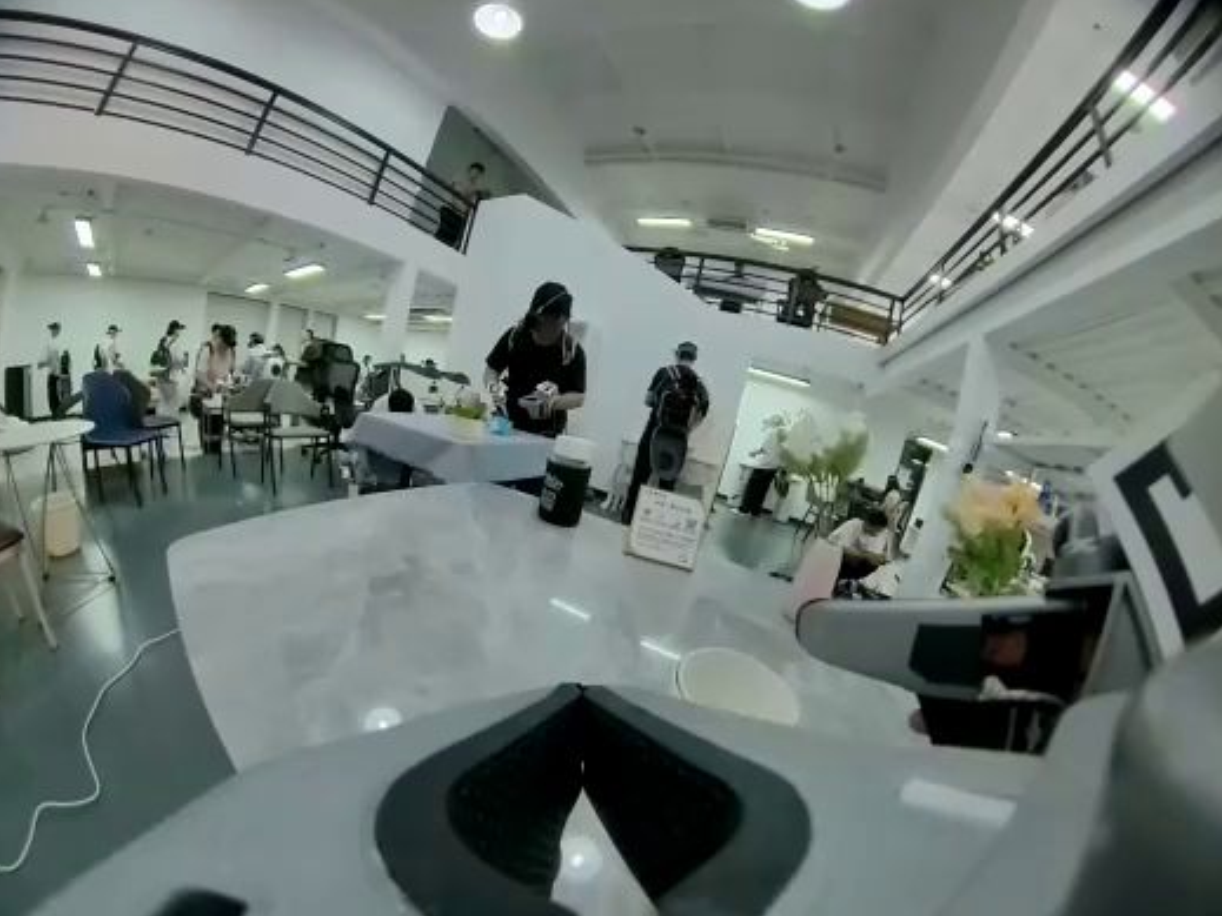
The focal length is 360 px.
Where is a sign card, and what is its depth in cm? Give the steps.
Location: (667, 528)
Edge pixels: (631, 519), (700, 536)
Span in the image = √((700 − 631)² + (536 − 519)²) = 71 px
True span ≈ 11.9 cm
Distance from the camera = focal length × true span / span in the image = 360 × 11.9 / 71 = 60.3 cm
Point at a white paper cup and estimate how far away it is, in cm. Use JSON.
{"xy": [738, 686], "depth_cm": 18.4}
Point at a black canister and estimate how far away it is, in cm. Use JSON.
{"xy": [568, 488], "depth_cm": 62.3}
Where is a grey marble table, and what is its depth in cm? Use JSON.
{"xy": [375, 599], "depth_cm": 31.5}
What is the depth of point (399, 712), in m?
0.208
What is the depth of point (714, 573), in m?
0.589
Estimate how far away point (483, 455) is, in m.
1.285
